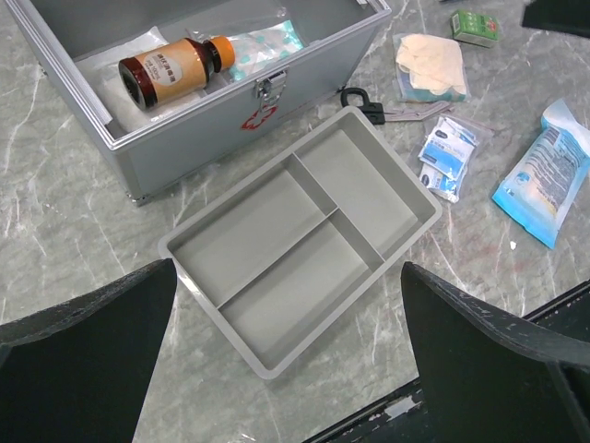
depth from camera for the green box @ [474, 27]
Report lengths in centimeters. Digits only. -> 50
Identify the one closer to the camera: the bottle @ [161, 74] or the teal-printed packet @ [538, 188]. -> bottle
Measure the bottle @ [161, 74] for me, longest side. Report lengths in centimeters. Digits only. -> 10
